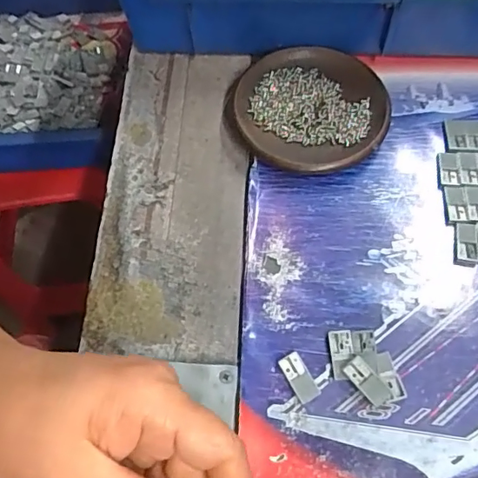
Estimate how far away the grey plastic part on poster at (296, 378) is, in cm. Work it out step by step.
Edges: (286, 355), (312, 400)
Actual size ≈ 3.1 cm
Size in the image = sqrt((312 - 286)^2 + (400 - 355)^2) = 52 px
Focal length ≈ 500 px
Depth = focal length * actual size / size in the image = 500 * 3.1 / 52 = 29.8 cm
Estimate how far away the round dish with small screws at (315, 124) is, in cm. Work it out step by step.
Edges: (227, 107), (391, 107)
Actual size ≈ 12.2 cm
Size in the image = 391 - 227 = 164 px
Depth = focal length * actual size / size in the image = 500 * 12.2 / 164 = 37.2 cm
